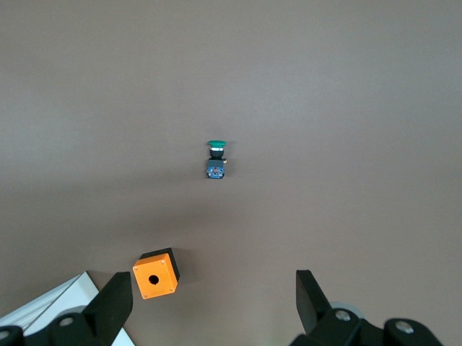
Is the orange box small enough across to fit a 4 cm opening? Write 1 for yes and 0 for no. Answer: 0
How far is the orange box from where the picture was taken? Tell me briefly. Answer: Close to 59.2 cm.
